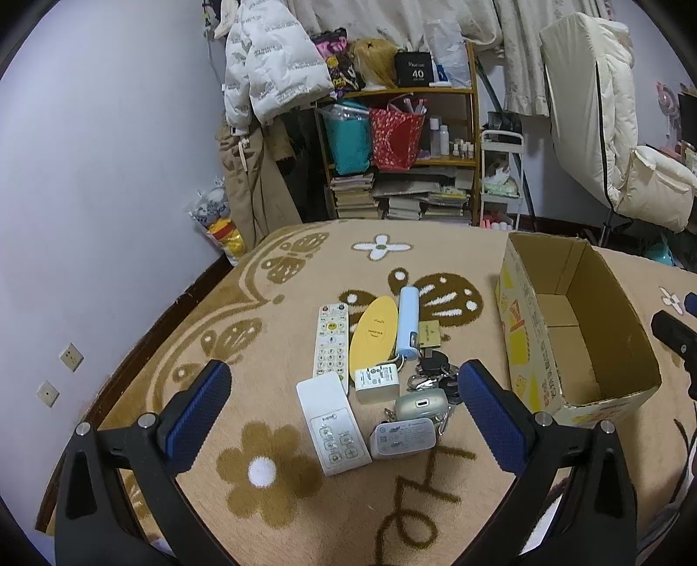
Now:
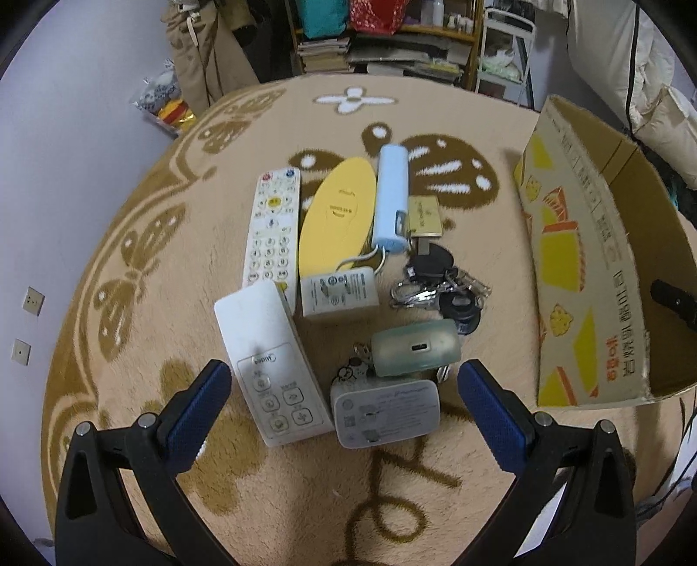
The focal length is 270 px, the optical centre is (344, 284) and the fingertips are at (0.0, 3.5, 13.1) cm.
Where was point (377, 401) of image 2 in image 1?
[399, 428]
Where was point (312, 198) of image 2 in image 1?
[356, 324]
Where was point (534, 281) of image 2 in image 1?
[507, 365]
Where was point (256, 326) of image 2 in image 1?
[324, 397]
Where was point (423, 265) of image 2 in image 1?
[428, 364]
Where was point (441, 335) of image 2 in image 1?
[435, 396]
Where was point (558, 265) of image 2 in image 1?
[518, 350]
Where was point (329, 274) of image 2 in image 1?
[370, 368]
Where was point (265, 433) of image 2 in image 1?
[325, 465]
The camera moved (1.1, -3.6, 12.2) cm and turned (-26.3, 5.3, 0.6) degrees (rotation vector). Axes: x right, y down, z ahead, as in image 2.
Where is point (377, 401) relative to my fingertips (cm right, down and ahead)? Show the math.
Same point in image 1: (399, 428)
Lens distortion: too large to triangulate
Depth by eye ≈ 11.8 cm
Right of the camera ≈ 1.6 cm
Down from the camera ≈ 5.5 cm
From the fingertips = (right, down, depth) − fingertips = (1.6, 5.5, 11.8) − (0.0, 3.5, 13.1) = (1.6, 2.0, -1.3) cm
If I closed now, would that point be between the fingertips? maybe
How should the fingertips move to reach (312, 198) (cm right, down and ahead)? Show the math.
Same point in image 1: (356, 324)
Lens distortion: too large to triangulate
Depth by eye ≈ 23.7 cm
Right of the camera ≈ -3.0 cm
Down from the camera ≈ -7.9 cm
From the fingertips = (right, down, depth) − fingertips = (-3.0, -7.9, 23.7) − (0.0, 3.5, 13.1) = (-3.0, -11.4, 10.6) cm
If I closed now, would that point be between the fingertips? no
